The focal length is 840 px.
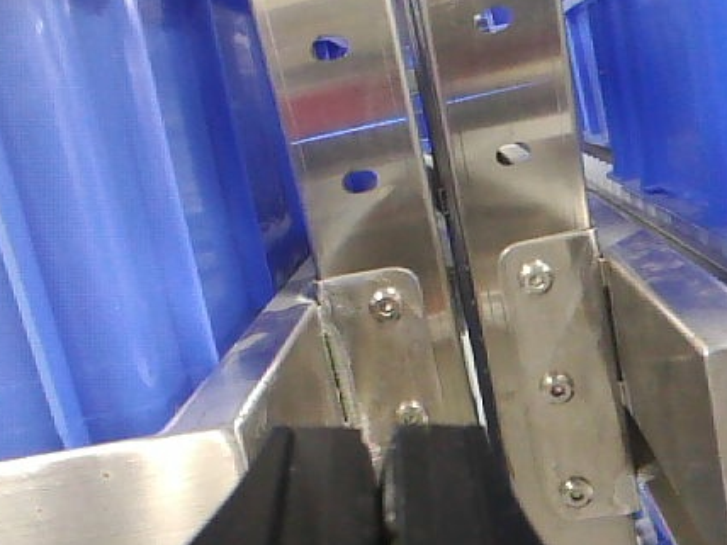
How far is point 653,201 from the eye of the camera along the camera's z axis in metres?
0.531

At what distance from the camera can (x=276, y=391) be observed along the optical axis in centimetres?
25.7

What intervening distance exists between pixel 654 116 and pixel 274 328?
30.2 cm

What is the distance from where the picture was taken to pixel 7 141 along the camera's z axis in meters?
0.229

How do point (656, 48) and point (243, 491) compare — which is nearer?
point (243, 491)

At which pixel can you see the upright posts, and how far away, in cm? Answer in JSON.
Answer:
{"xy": [350, 128], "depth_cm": 30.8}

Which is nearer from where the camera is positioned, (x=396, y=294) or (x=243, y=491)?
(x=243, y=491)

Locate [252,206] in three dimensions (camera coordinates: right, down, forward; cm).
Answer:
(-4.7, -2.8, 34.9)

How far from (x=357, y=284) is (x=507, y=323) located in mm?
63

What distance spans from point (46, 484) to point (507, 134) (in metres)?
0.195

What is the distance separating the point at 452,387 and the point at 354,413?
0.139ft

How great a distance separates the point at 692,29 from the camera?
1.275 feet

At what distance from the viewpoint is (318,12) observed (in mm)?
293

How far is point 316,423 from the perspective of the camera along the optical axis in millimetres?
309

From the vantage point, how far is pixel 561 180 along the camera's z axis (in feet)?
1.038

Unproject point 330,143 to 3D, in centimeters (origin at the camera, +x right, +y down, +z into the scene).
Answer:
(-1.2, -4.8, 31.0)

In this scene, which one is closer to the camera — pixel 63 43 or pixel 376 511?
pixel 376 511

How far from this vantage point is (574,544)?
14.52 inches
